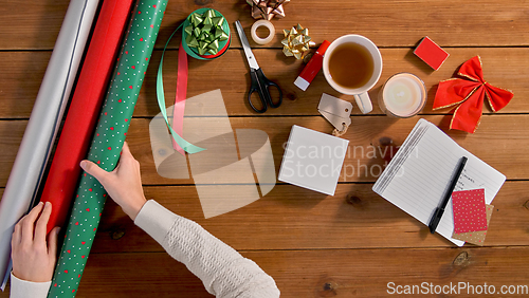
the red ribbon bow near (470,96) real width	4.0 inches
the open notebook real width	6.8 inches
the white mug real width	3.6 inches
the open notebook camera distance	23.2 inches
